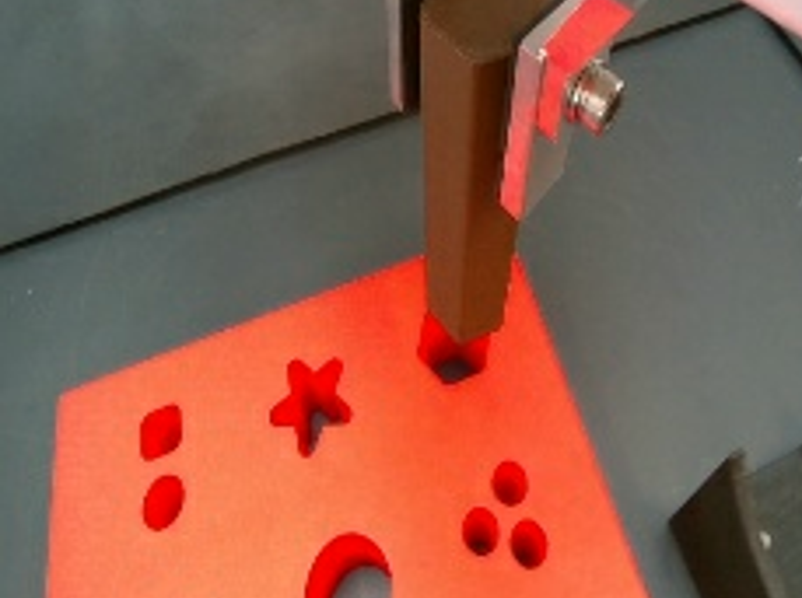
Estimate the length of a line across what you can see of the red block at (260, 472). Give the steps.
Physical span ≈ 24.1 cm
Endpoints: (57, 472), (600, 472)
Apparent span = 600 - 57 = 543 px
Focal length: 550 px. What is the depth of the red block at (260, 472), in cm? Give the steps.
Depth = focal length × physical span / apparent span = 550 × 24.1 / 543 = 24.4 cm
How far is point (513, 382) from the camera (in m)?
0.257
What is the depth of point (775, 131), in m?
0.389
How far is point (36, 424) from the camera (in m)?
0.304
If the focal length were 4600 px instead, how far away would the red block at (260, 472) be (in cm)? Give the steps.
Depth = focal length × physical span / apparent span = 4600 × 24.1 / 543 = 204.2 cm
